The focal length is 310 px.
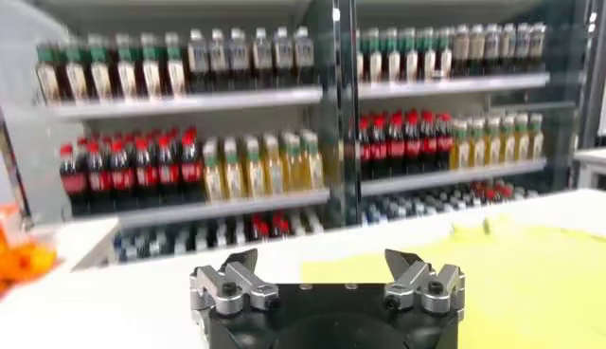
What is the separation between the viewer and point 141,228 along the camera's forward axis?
3.990ft

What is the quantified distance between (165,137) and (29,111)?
374mm

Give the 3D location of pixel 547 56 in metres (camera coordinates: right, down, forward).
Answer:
(1.044, -0.523, 1.319)

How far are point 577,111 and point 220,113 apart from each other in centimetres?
145.4

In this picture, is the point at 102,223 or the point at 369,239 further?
the point at 102,223

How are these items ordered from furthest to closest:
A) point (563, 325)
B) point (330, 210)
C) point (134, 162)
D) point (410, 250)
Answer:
1. point (330, 210)
2. point (134, 162)
3. point (410, 250)
4. point (563, 325)

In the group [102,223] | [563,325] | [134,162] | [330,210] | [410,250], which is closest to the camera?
[563,325]

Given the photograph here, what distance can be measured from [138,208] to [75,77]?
1.447ft

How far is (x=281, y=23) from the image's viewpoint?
4.167ft

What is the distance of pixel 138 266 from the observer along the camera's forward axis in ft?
1.80

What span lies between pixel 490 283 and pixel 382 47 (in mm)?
947

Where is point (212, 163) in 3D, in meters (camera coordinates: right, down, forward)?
(-0.309, -0.054, 1.065)

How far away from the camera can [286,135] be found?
1.19m

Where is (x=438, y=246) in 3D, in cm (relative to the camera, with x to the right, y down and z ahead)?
(23.8, 11.6, 54.5)

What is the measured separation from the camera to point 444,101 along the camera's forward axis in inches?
61.77

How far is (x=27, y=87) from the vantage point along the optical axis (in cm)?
93.3

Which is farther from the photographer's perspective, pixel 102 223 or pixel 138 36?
pixel 138 36

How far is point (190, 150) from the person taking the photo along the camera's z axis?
1046 millimetres

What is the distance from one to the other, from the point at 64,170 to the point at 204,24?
71.5cm

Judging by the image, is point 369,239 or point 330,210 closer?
point 369,239

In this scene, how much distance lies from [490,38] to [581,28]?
33.8cm

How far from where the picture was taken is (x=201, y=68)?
3.316ft

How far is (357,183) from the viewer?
3.540 ft
